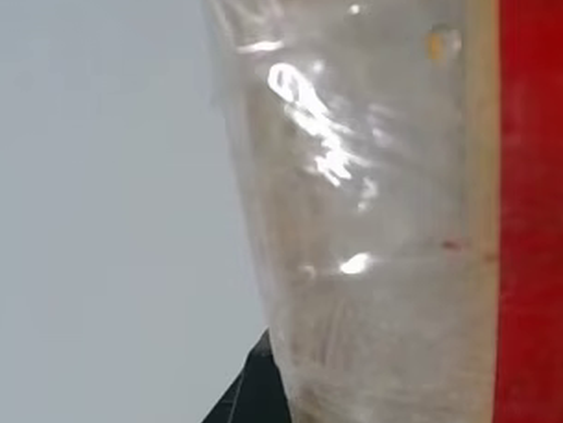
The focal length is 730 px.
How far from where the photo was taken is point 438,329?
0.062m

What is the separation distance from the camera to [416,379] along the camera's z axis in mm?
63

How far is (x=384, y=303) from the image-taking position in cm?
6.4

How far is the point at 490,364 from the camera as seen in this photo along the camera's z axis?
6.0cm

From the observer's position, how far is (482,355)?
0.061m

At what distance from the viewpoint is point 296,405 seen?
0.231ft

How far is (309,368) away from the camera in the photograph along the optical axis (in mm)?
69

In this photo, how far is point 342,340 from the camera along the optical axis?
0.217ft
